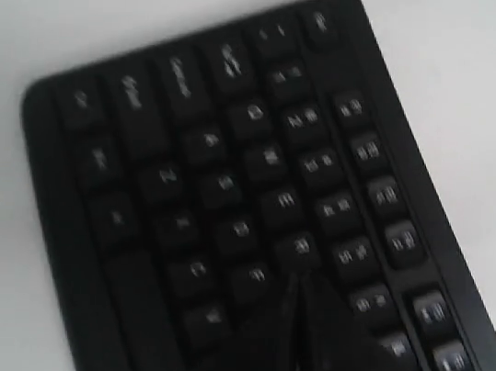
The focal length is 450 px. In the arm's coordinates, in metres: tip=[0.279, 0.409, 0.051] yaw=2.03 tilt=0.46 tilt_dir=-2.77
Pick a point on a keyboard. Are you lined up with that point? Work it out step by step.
Keyboard: pixel (219, 160)
Where the gripper would land: (290, 307)
Gap right in the image ~ -0.028 m
Gap up in the image ~ 0.054 m
Image right, in the arm's axes = (cos(yaw), sin(yaw)) = (cos(2.03), sin(2.03)) = (-0.443, 0.896)
Image up, in the arm's axes = (-sin(yaw), cos(yaw)) = (-0.896, -0.443)
Move = gap right * image right + gap up * image up = -0.028 * (-0.443, 0.896) + 0.054 * (-0.896, -0.443) = (-0.036, -0.049) m
Target = tip + move = (0.279, 0.409) + (-0.036, -0.049) = (0.243, 0.360) m
Distance to move = sqrt((-0.036)**2 + (-0.049)**2) = 0.061 m
Lined up (within 0.02 m)? 0.061 >= 0.02, so no
